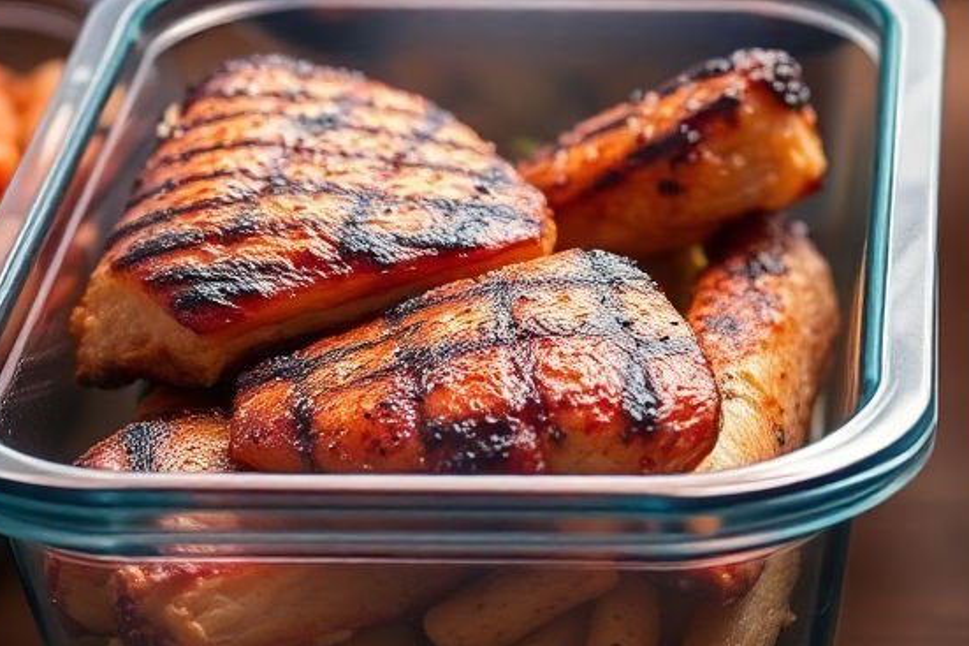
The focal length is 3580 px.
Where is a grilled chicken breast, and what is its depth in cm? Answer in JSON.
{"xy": [493, 381], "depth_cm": 61.0}
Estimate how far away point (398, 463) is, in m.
0.60
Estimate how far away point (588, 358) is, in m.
0.61
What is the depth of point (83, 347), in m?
0.65
